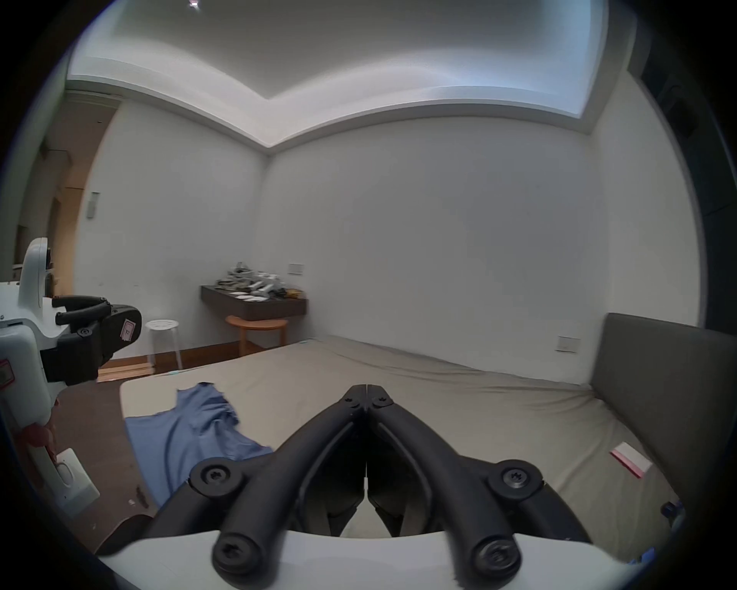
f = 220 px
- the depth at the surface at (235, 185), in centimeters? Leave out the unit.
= 183.3
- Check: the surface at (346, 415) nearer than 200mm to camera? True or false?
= true
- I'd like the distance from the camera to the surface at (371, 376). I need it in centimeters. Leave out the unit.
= 105.4
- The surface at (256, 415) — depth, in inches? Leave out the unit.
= 23.5
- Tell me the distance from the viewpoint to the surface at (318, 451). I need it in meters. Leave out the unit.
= 0.061
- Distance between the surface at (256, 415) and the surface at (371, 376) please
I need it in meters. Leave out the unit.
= 0.602
